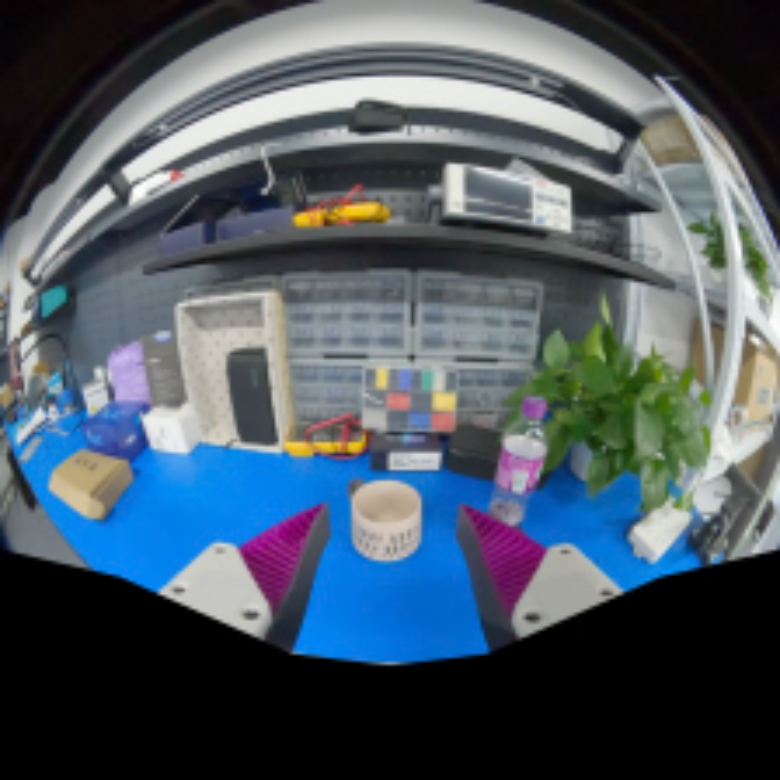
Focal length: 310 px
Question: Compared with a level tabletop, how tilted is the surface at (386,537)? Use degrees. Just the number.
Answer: 88

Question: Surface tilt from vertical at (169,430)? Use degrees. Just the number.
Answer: 2

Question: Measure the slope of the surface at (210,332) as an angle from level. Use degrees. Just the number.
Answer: 89

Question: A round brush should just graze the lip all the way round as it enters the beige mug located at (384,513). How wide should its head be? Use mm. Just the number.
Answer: 87

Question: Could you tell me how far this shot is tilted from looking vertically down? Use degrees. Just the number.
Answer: 68

